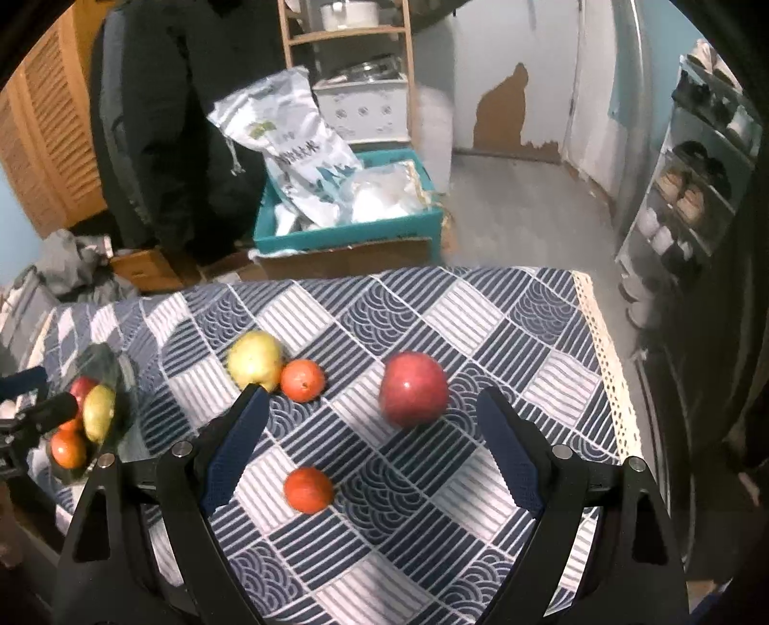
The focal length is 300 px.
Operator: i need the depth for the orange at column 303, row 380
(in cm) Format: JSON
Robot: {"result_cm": 28.2}
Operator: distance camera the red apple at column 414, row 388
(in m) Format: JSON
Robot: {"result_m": 0.241}
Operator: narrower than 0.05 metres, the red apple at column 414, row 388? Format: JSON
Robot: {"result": false}
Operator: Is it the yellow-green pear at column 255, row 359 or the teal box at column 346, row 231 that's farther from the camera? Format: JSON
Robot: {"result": "teal box"}
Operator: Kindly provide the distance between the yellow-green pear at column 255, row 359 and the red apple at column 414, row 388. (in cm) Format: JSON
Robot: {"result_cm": 15.4}
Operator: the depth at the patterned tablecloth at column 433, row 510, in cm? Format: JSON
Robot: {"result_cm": 22.6}
